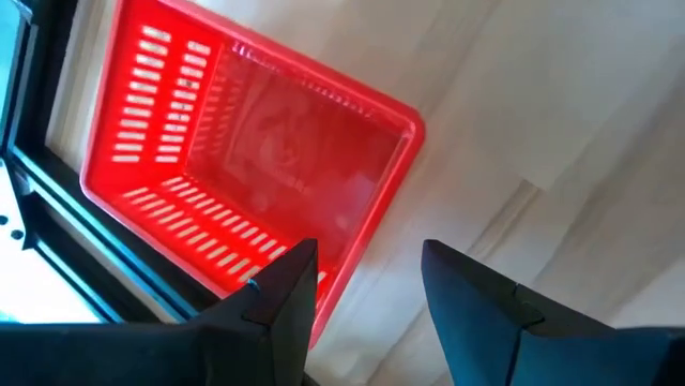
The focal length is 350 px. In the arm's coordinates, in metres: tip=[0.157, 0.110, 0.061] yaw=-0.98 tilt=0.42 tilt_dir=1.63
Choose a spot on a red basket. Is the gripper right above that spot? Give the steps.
Red basket: at (253, 151)
Spot straight below the gripper: (418, 213)
Error right in the image ≈ -0.099 m
Error up in the image ≈ 0.032 m
Image right, in the arm's axes = (cos(yaw), sin(yaw)) = (cos(-0.98), sin(-0.98)) = (0.557, -0.830)
Image up, in the arm's axes = (-sin(yaw), cos(yaw)) = (0.830, 0.557)
Move = error right · image right + error up · image up = -0.099 · (0.557, -0.830) + 0.032 · (0.830, 0.557) = (-0.029, 0.100) m
Target = tip + move = (0.157, 0.110) + (-0.029, 0.100) = (0.128, 0.210) m
Length of the move = √((-0.029)² + 0.100²) = 0.104 m
Lined up (within 0.02 m)? 0.104 ≥ 0.02, so no
